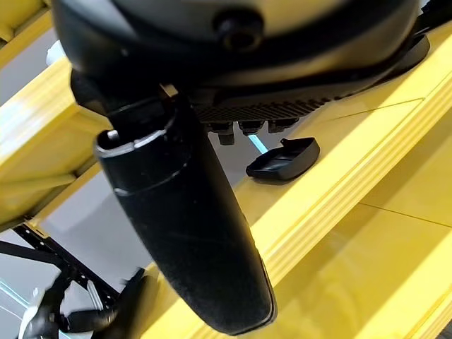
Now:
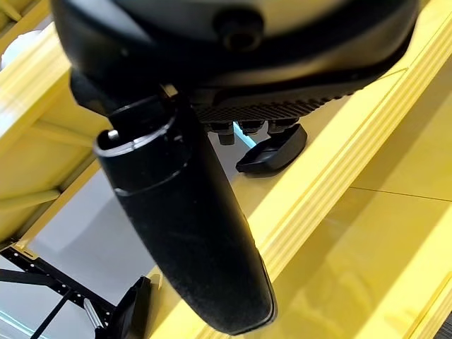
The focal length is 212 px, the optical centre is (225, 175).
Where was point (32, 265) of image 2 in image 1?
[42, 243]
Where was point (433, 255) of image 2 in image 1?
[428, 277]
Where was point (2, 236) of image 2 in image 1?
[17, 213]
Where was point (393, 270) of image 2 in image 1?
[388, 287]
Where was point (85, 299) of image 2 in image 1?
[89, 281]
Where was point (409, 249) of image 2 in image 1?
[407, 269]
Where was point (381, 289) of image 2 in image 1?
[374, 303]
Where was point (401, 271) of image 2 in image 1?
[396, 289]
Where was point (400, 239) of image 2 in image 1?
[399, 258]
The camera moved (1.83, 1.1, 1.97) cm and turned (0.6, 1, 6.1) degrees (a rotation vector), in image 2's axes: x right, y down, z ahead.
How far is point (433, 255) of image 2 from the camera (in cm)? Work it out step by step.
Match in image 1: (428, 277)
Lens distortion: small
Corrected for the turn = (428, 277) rotated by (-0.6, -1, -6.1) degrees = (432, 256)
Parallax in x = 432 - 433 = -1 px, too small to triangulate
Depth ≈ 43.5 cm
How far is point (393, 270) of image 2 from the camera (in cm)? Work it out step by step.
Match in image 1: (388, 287)
Lens distortion: small
Corrected for the turn = (388, 287) rotated by (-0.6, -1, -6.1) degrees = (394, 271)
Parallax in x = 394 - 393 = 1 px, too small to triangulate
Depth ≈ 46.8 cm
